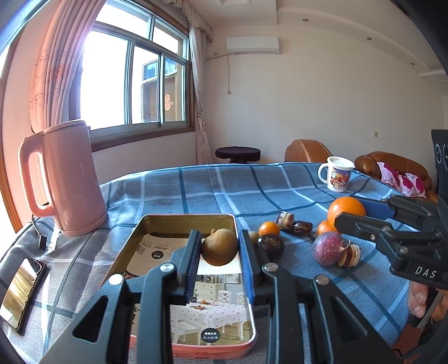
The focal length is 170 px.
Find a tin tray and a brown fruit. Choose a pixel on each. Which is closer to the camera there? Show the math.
Tin tray: pixel (140, 224), depth ≈ 24.6 cm
Brown fruit: pixel (220, 246), depth ≈ 10.6 cm
Compare the depths: 10.6 < 24.6
Closer to the camera: brown fruit
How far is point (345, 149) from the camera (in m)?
2.101
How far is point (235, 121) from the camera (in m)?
2.481
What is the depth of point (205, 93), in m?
2.415
